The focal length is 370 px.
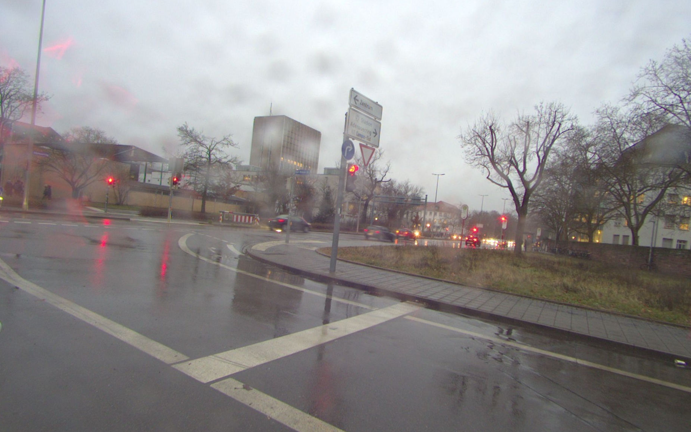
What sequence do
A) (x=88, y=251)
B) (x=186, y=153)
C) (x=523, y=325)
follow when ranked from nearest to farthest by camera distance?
(x=523, y=325), (x=88, y=251), (x=186, y=153)

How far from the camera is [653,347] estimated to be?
6538mm

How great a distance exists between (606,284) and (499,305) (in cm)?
669

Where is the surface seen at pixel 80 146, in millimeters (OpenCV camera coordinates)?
(-26484, -6648, 37531)

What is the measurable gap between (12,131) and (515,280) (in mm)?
17310

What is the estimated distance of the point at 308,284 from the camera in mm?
9150

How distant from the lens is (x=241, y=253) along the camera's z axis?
45.6 feet

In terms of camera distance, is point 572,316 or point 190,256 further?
point 190,256

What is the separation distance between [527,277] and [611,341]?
224 inches

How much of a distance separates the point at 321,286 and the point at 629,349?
6233 millimetres

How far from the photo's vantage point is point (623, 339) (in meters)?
6.81

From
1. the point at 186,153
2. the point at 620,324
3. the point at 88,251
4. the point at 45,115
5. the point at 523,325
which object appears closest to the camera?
the point at 523,325

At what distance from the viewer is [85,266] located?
7744mm

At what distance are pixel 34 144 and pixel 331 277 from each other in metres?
9.23

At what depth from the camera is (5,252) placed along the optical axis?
10316 mm

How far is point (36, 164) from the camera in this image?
35.4 feet

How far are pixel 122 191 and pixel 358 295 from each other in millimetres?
48768

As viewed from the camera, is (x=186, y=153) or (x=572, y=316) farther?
(x=186, y=153)

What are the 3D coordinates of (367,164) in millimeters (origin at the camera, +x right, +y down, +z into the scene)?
(684, -1550, 11635)

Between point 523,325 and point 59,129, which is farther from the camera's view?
point 59,129

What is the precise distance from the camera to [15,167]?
10520 mm

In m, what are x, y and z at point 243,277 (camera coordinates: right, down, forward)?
(-2.51, 1.45, 9.11)

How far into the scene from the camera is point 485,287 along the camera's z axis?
421 inches
